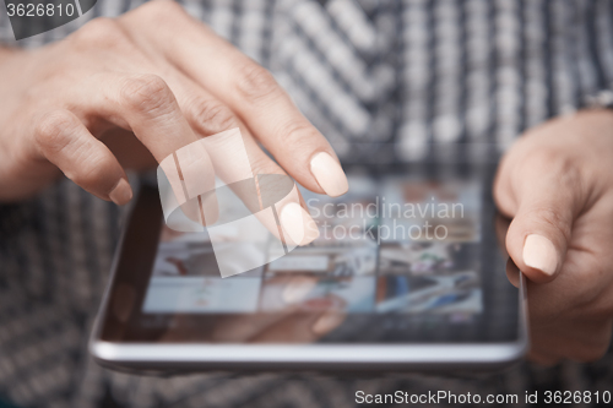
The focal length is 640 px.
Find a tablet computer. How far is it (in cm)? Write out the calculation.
Pixel: (329, 286)
Endpoints: (101, 311), (524, 282)
Apparent size = √((524 − 101)² + (311 − 282)²) = 424 px
True size ≈ 13.3 cm
Depth = focal length × true size ÷ apparent size = 640 × 13.3 ÷ 424 = 20.1 cm
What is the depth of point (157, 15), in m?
0.23
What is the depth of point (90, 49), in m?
0.22
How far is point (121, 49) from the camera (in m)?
0.22
